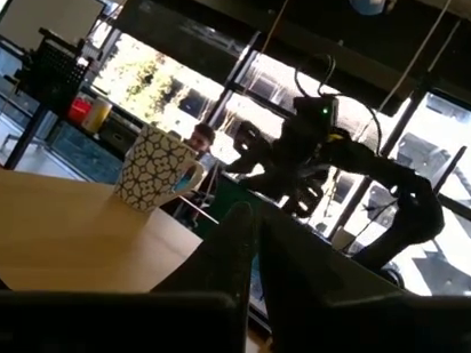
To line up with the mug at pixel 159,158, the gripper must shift left.
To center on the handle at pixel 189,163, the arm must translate left.
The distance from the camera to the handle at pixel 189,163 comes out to fifty centimetres.
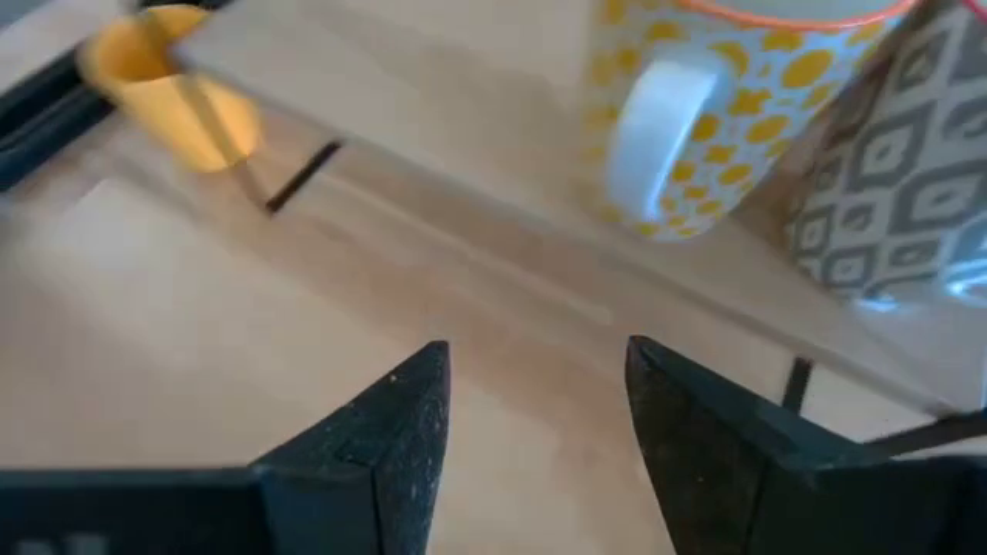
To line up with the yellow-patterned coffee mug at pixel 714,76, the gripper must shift right.
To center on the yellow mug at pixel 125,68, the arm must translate left.
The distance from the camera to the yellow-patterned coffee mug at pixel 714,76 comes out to twelve centimetres.
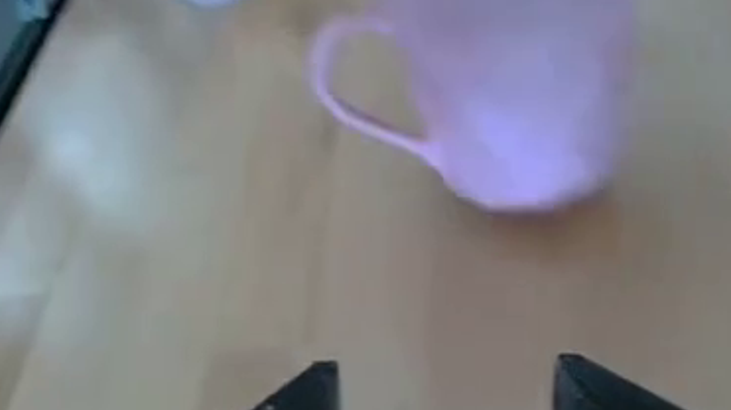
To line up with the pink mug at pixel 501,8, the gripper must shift right.
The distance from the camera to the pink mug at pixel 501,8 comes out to nineteen centimetres.
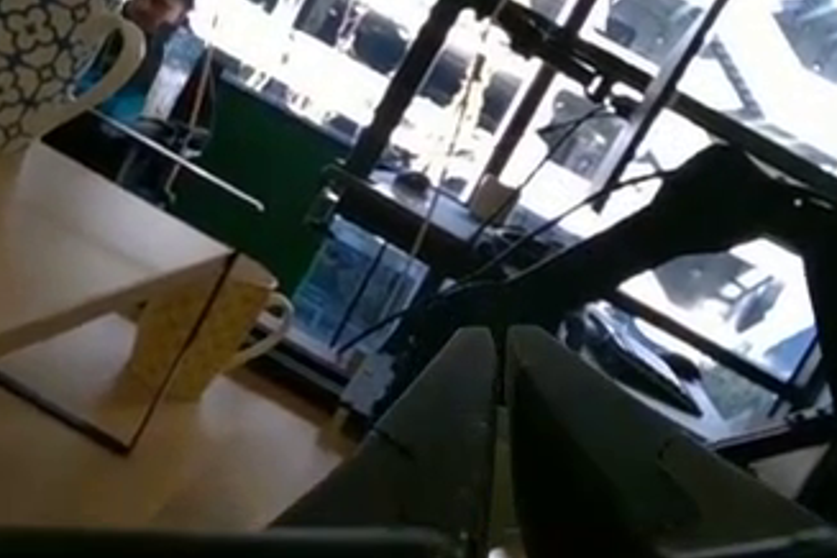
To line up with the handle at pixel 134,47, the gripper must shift left.
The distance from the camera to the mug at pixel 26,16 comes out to forty-three centimetres.
